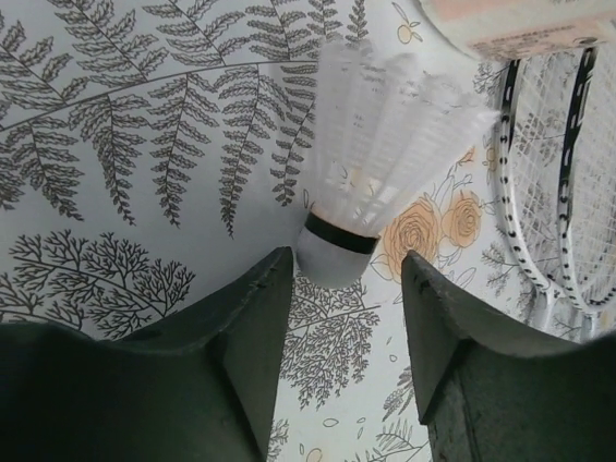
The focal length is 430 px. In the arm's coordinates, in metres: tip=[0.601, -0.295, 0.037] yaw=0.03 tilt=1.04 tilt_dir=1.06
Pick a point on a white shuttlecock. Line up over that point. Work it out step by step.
White shuttlecock: pixel (394, 123)
Spot straight below the gripper: (345, 259)
Gap right in the picture ≈ 0.013 m
Gap up in the picture ≈ 0.048 m
Picture right, in the arm's axes = (cos(yaw), sin(yaw)) = (cos(0.03), sin(0.03)) = (1.000, 0.030)
Picture up, in the arm's axes = (-sin(yaw), cos(yaw)) = (-0.030, 1.000)
Move = gap right · picture right + gap up · picture up = 0.013 · (1.000, 0.030) + 0.048 · (-0.030, 1.000) = (0.012, 0.048) m
New position = tip + move = (0.601, -0.295) + (0.012, 0.048) = (0.613, -0.247) m
Length of the move = √(0.012² + 0.048²) = 0.049 m
Lined up before moving (within 0.02 m)? 0.049 ≥ 0.02, so no
